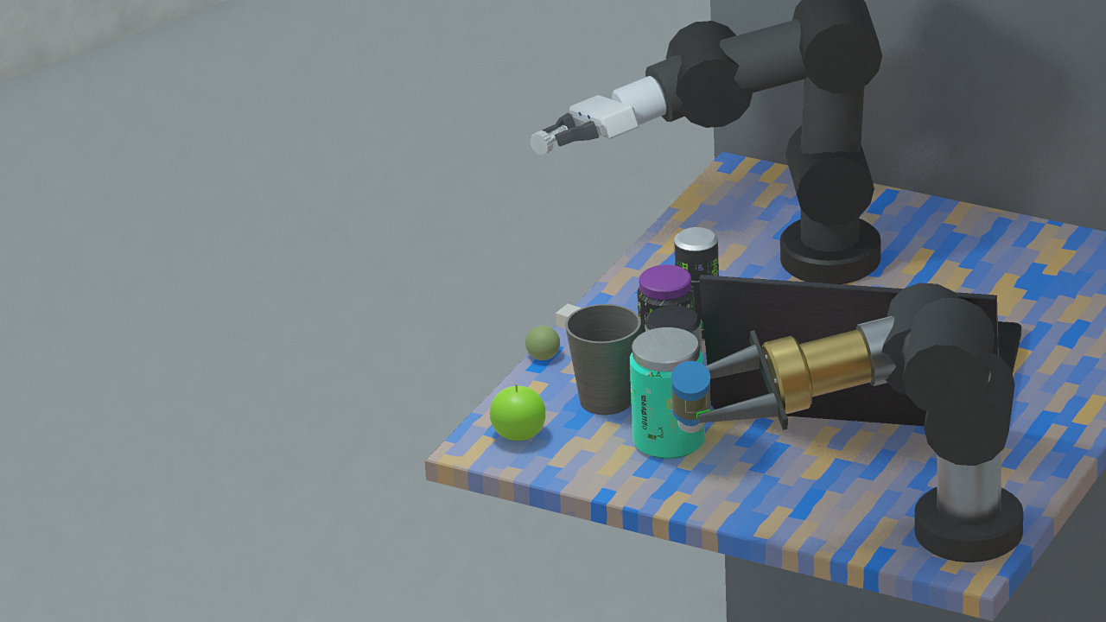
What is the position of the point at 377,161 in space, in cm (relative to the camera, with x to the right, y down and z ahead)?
(-30.6, -26.0, 777.6)

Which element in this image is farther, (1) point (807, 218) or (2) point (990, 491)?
(1) point (807, 218)

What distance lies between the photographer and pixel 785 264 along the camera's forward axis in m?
5.585

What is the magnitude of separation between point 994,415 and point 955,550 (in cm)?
18.0

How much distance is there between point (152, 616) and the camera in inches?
260.19

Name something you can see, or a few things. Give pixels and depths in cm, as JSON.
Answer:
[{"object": "bottle", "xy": [689, 394], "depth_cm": 499.0}, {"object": "cup", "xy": [602, 355], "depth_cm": 526.6}]

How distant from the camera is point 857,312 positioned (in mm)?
5155

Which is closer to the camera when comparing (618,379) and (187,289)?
(618,379)

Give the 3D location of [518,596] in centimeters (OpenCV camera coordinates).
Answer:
(-5.2, 42.2, 661.4)

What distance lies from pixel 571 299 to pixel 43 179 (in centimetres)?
103.0

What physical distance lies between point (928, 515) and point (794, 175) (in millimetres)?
632

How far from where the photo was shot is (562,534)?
675.1 centimetres

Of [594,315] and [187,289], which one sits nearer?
[594,315]

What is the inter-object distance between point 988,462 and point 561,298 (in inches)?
95.10

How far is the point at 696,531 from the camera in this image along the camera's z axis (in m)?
5.111

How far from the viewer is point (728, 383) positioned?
5.280 m

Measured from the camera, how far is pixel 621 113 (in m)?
5.440

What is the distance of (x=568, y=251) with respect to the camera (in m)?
7.479
